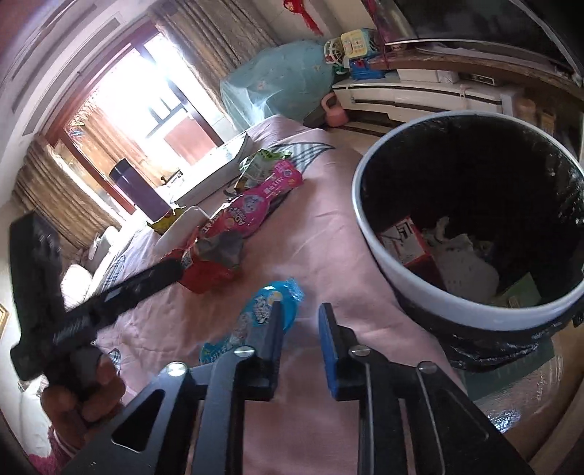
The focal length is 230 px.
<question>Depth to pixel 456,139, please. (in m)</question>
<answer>0.163 meters.</answer>
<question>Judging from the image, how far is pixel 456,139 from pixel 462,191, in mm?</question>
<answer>63 millimeters.</answer>
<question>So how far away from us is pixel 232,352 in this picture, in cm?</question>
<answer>7.5 centimeters.</answer>
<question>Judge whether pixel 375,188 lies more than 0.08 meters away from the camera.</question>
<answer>Yes.</answer>
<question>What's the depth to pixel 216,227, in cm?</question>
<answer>24.2 centimeters.</answer>
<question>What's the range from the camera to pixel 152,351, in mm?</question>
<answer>206 millimeters.</answer>
